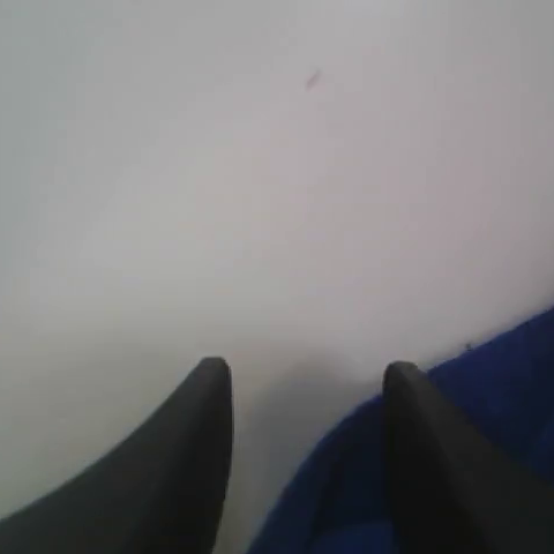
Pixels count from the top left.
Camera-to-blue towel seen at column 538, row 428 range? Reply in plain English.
It's roughly 0.127 m from the lens.

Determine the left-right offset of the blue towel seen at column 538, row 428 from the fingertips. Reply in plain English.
Close to 0.052 m right.

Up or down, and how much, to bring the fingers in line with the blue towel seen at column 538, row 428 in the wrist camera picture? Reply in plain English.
Estimate: 0.009 m down.

